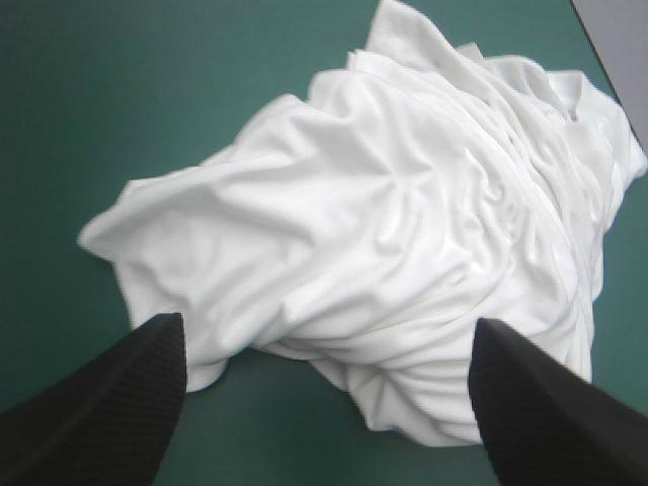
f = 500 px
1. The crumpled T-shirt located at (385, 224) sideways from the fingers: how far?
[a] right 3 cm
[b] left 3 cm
a
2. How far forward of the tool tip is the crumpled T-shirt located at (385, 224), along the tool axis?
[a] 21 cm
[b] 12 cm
b
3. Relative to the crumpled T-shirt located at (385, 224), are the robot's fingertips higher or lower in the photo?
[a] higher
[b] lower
b
